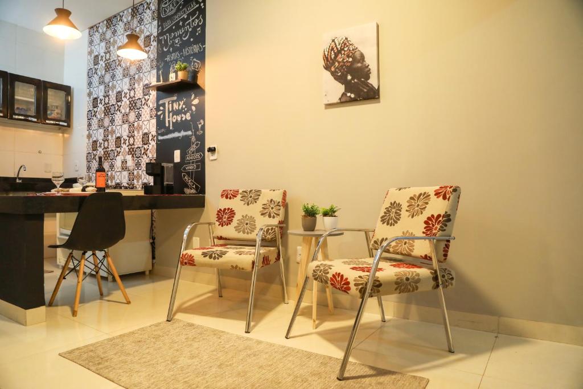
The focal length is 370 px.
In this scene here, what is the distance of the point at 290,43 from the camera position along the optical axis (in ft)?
9.22

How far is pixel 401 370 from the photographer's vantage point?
5.36 ft

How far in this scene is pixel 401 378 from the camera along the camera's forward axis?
1.55 meters

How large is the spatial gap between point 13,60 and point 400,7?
4.42 meters

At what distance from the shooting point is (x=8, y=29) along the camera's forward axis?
4.29m

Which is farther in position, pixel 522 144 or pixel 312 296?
pixel 312 296

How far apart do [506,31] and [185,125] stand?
2.59 metres

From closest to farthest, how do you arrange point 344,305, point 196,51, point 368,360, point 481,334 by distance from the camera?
point 368,360 < point 481,334 < point 344,305 < point 196,51

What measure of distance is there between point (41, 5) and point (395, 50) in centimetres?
373

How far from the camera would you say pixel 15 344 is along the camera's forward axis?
1.87 m

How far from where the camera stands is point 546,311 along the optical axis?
1977 millimetres

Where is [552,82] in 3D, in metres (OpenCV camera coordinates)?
(1.39, -0.60, 1.97)

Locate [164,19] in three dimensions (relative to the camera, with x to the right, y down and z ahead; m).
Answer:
(-1.24, -1.71, 3.62)

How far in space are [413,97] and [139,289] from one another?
8.42 ft

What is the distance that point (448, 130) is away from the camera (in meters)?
2.22

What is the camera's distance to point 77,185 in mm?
4113

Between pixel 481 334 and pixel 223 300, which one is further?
pixel 223 300

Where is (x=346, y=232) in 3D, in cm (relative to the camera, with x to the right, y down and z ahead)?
(38, 26, 258)

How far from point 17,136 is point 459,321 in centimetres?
498

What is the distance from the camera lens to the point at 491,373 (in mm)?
1605

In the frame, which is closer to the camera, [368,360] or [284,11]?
[368,360]

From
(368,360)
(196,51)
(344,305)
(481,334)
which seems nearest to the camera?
(368,360)

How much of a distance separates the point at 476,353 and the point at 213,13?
3.19 metres
